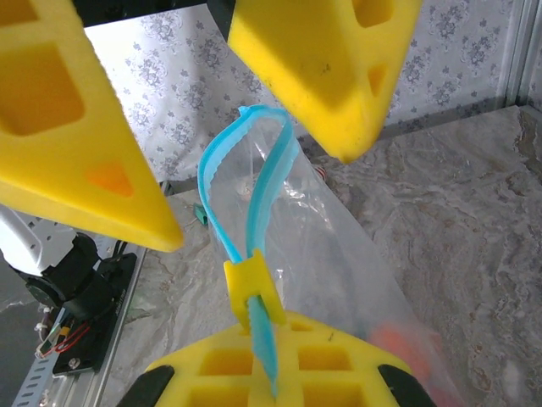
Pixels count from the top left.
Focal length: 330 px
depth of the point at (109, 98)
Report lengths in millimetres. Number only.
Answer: 47
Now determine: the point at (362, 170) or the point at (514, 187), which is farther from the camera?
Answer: point at (362, 170)
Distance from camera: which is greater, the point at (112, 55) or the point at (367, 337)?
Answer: point at (112, 55)
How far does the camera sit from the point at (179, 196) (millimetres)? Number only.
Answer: 682
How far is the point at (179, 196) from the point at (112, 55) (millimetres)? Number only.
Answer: 281
